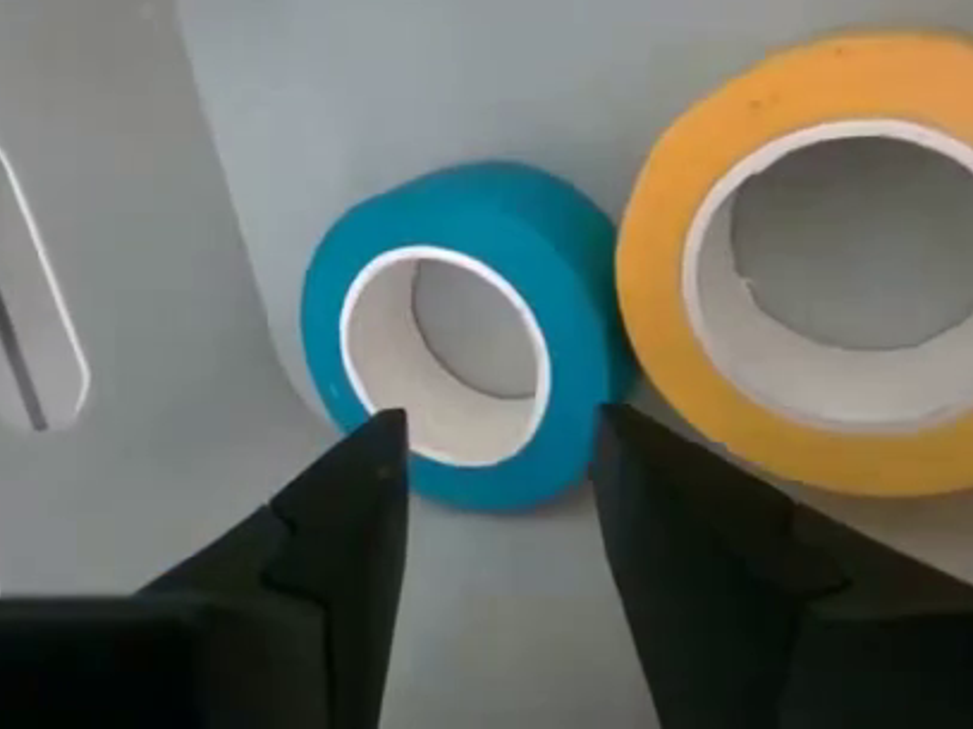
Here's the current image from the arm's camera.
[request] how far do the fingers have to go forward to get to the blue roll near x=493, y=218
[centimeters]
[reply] 2.6 cm
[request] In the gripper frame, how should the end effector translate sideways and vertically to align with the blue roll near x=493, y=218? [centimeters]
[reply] Right 0.1 cm, up 2.5 cm
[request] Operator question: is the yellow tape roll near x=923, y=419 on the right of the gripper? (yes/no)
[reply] Yes
